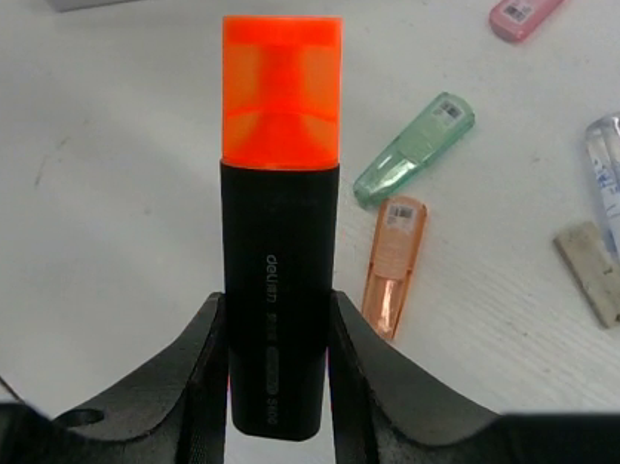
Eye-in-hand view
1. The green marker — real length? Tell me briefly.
Around 86 mm long.
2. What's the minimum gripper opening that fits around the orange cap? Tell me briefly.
About 25 mm, judging by the image.
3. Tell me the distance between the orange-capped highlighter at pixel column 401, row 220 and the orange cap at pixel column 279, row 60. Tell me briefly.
Approximately 225 mm.
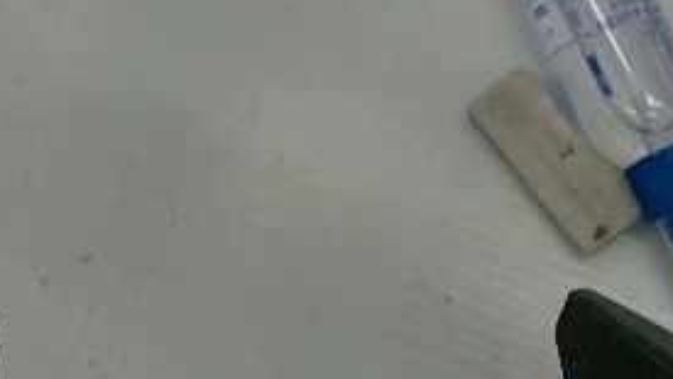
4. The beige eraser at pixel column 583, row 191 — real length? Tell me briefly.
Around 54 mm long.
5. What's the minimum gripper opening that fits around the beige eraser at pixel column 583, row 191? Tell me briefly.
About 20 mm, judging by the image.
